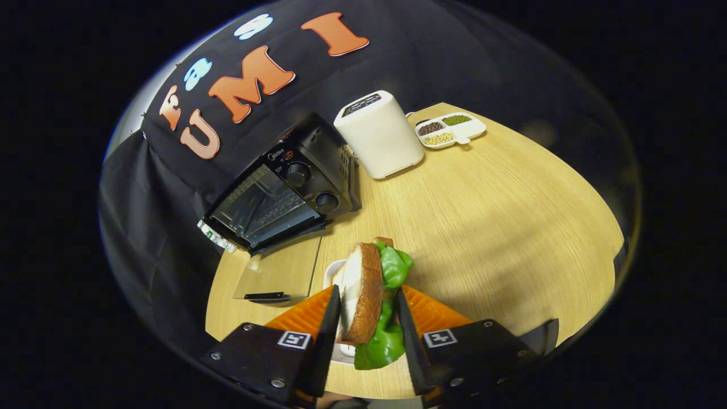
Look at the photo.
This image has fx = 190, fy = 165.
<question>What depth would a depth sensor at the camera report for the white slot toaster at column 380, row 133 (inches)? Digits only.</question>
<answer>11.0</answer>
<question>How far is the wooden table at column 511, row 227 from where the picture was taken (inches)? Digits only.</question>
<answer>7.3</answer>
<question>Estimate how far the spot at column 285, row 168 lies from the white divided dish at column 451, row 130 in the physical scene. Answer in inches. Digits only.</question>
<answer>13.4</answer>
